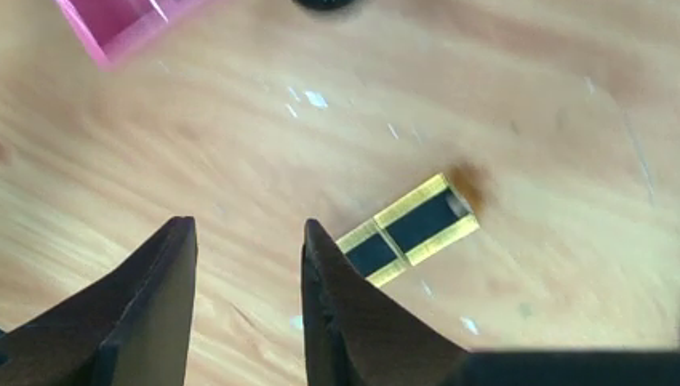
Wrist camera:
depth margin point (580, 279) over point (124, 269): 0.20 metres
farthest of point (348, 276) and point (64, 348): point (348, 276)
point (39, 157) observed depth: 0.37 metres
